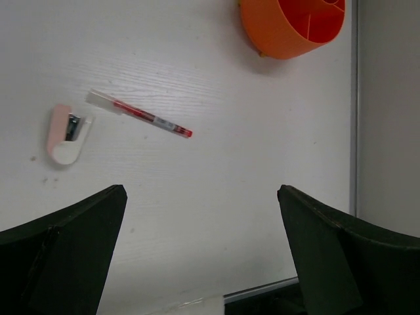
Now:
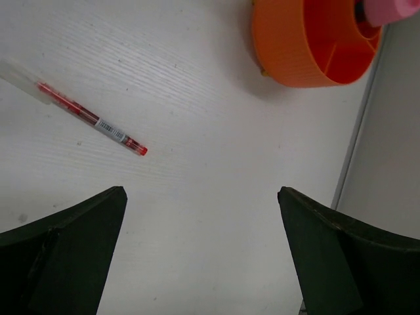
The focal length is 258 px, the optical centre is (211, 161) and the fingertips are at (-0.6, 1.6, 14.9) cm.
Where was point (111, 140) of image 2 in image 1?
[165, 131]
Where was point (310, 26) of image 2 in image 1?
[286, 9]
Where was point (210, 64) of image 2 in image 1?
[220, 59]
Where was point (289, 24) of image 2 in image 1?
[270, 12]
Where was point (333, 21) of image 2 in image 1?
out of view
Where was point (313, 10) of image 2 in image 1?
out of view
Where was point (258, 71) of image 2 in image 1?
[256, 54]
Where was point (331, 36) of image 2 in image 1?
[304, 10]
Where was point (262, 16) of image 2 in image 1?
[249, 12]
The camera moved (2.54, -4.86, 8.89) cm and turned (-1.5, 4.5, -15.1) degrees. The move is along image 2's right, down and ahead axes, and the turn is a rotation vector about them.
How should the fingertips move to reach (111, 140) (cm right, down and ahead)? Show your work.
In image 1: (165, 131)
Lens distortion: small
With the camera's turn undone = (165, 131) rotated by (1.5, -4.5, 15.1) degrees = (154, 110)
Shift in x = 154 - 111 = 43 px
Pixels from centre = 154 - 211 = -57 px
Depth = (focal length * move right - pixels from centre * move ahead) / shift = (258 * 2.54 - (-57) * 8.89) / 43 = (655.32 - (-506.73)) / 43 = 1162.05 / 43 = 27.0 cm
Right of the camera = (x - centre x) * depth / focal length = (111 - 211) * 27.0 / 258 = -10.5 cm
Down from the camera = (y - centre y) * depth / focal length = (140 - 161) * 27.0 / 258 = -2.2 cm
From the fingertips = (right, down, depth) - fingertips = (-10.5, -2.2, 27.0) - (-0.6, 1.6, 14.9) = (-9.9, -3.8, 12.1) cm
Between the fingers? no
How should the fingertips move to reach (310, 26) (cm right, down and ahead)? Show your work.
In image 1: (286, 9)
Lens distortion: small
With the camera's turn undone = (286, 9) rotated by (1.5, -4.5, 15.1) degrees = (303, 26)
Shift in x = 303 - 310 = -7 px, too small to triangulate
Depth by eye: about 27.9 cm
Right of the camera: about 10.8 cm
Down from the camera: about -14.8 cm
From the fingertips = (right, down, depth) - fingertips = (10.8, -14.8, 27.9) - (-0.6, 1.6, 14.9) = (11.4, -16.4, 13.0) cm
Between the fingers? no
